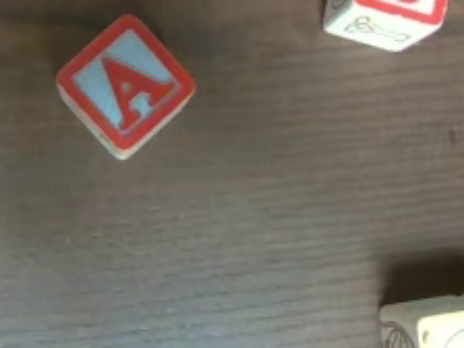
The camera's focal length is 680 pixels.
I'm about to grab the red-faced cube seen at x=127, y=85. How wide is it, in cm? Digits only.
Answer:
3
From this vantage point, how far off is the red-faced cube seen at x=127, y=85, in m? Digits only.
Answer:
0.19
